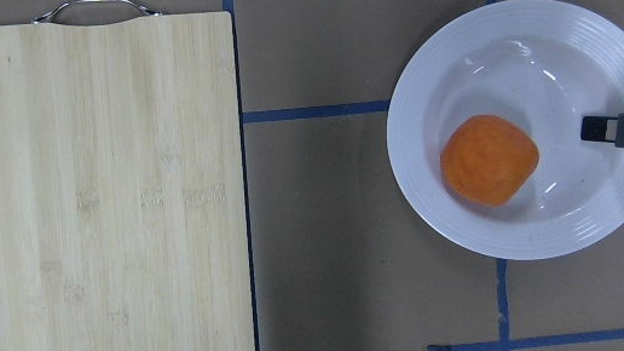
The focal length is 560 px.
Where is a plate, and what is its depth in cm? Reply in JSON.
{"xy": [414, 165], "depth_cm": 50.1}
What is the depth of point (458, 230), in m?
0.518
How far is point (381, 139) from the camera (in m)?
0.522
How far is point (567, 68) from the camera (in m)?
0.500
